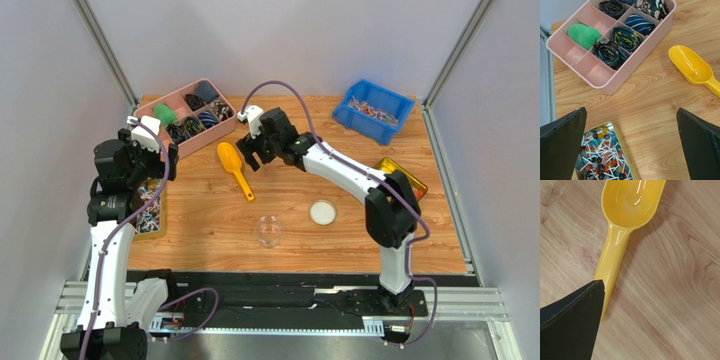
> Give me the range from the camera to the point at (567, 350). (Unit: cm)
I'd say 10.1cm.
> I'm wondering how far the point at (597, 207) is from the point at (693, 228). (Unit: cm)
They're about 11.8cm apart.
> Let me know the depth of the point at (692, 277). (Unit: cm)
28.5cm or so.
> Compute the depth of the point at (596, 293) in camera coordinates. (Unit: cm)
13.7cm.
